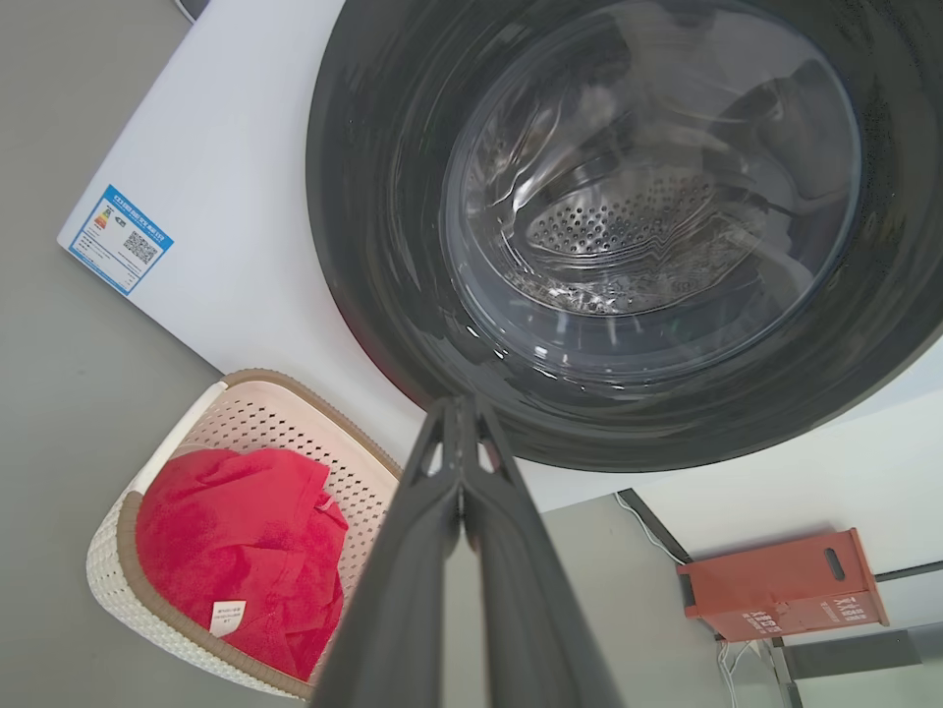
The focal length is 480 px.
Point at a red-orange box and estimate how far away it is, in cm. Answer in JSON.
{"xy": [788, 588], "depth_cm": 123.6}
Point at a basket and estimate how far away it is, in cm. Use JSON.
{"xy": [255, 411], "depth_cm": 49.3}
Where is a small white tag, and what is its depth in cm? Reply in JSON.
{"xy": [229, 611], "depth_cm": 40.0}
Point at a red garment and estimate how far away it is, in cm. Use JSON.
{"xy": [243, 524], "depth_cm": 43.6}
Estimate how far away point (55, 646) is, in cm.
35.9
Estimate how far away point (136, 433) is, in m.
0.474
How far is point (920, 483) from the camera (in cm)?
109.8
